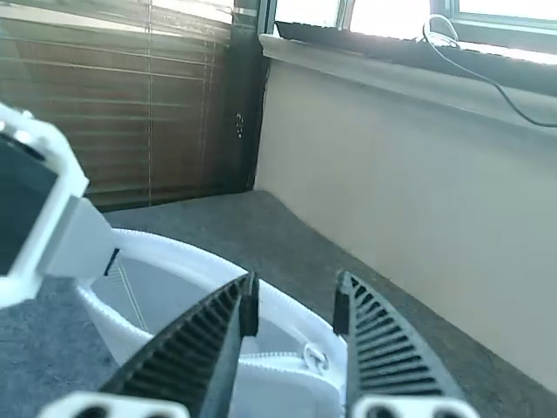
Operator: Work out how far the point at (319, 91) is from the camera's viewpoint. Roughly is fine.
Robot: 0.56 meters
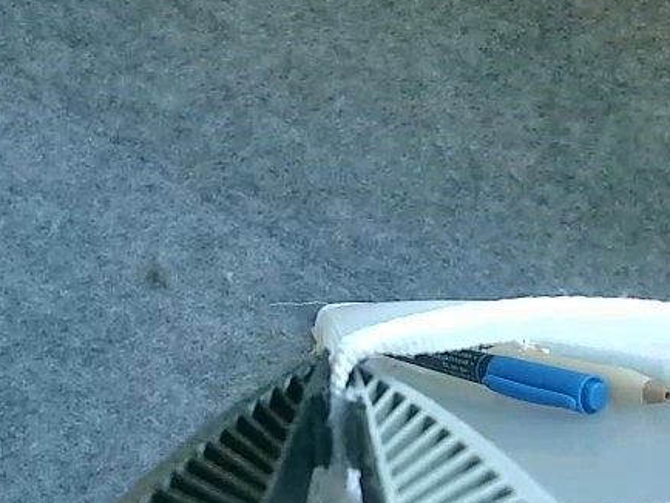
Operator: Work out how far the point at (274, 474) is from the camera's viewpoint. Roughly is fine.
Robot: 0.11 meters
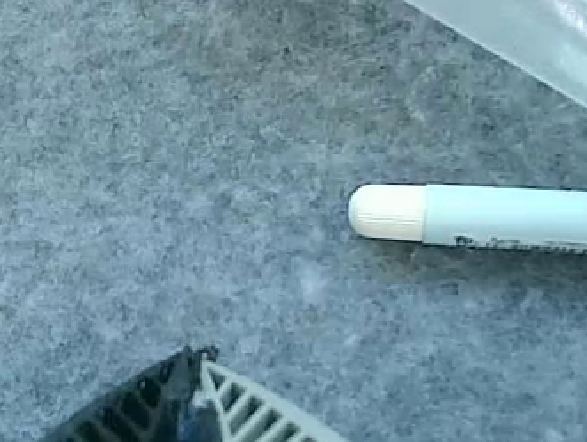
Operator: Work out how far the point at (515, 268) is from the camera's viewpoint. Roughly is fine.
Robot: 0.18 meters
